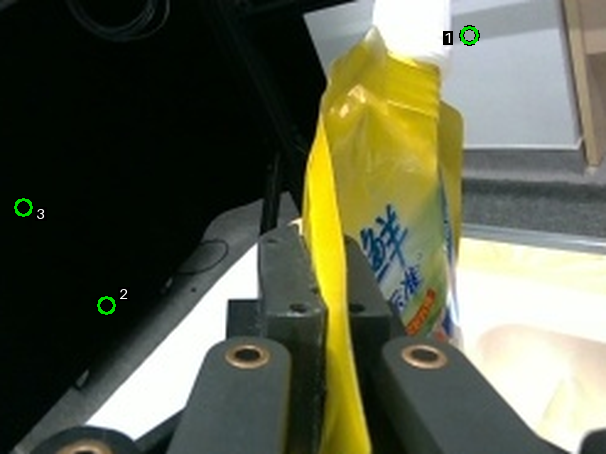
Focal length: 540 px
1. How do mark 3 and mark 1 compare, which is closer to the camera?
Pretty sure it's mark 3.
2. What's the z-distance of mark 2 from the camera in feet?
About 4.7 feet from the camera.
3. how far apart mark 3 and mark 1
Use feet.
Around 3.9 feet.
